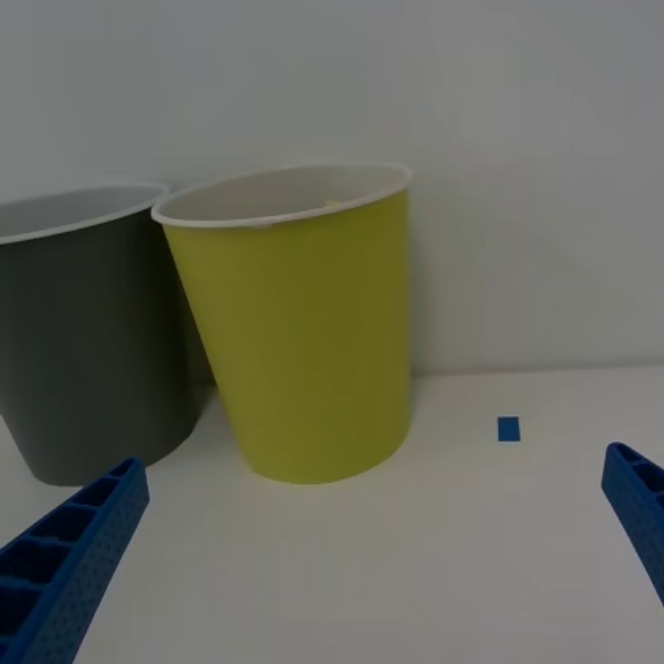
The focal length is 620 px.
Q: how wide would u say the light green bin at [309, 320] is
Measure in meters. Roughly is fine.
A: roughly 0.17m
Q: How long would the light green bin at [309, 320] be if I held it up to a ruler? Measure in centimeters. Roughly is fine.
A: roughly 28cm
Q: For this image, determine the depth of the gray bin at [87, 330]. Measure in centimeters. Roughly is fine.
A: roughly 47cm
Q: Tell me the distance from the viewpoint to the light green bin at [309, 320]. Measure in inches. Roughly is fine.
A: roughly 17in
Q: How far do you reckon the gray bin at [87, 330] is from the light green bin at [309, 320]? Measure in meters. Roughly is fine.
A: roughly 0.18m
